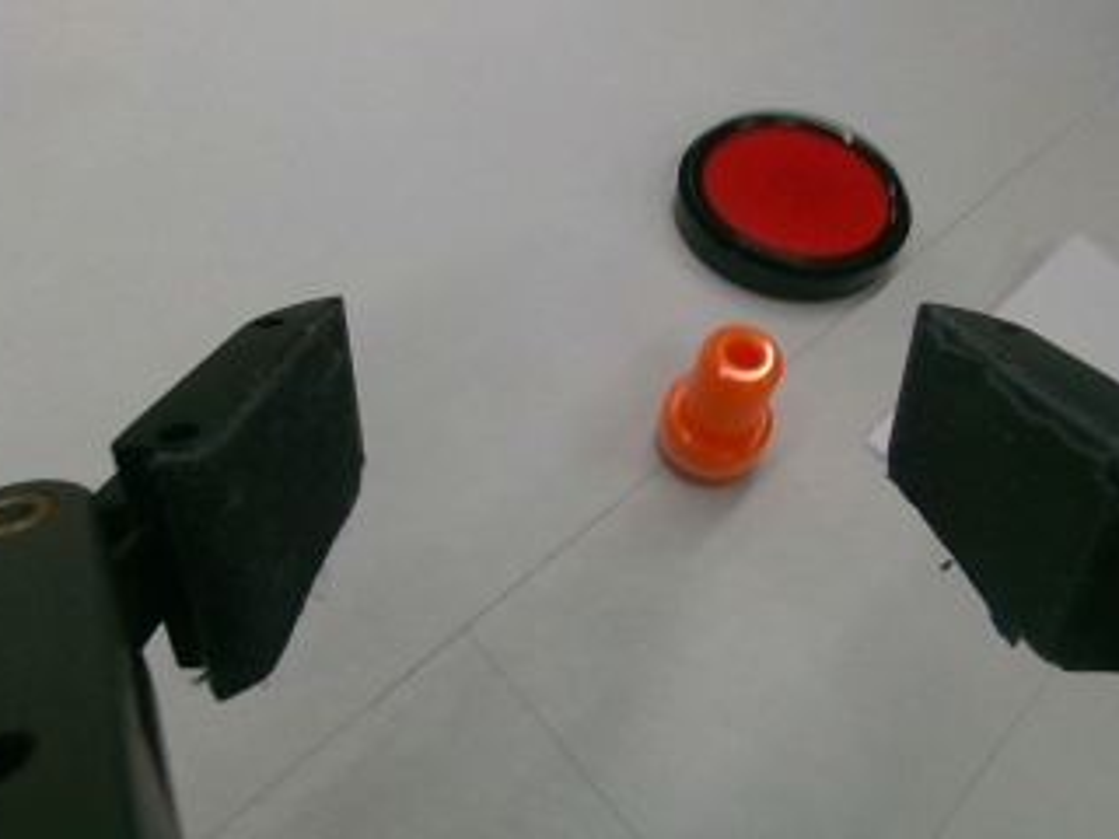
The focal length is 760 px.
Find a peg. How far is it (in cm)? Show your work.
Pixel: (722, 403)
Edges: (666, 395), (769, 412)
Size in pixels = √((769 - 666)² + (412 - 395)²) = 104 px
Real size ≈ 2.4 cm
Depth = focal length × real size / size in pixels = 760 × 2.4 / 104 = 17.5 cm
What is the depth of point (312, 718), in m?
0.15
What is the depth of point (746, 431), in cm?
17.2
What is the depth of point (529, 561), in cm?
16.9
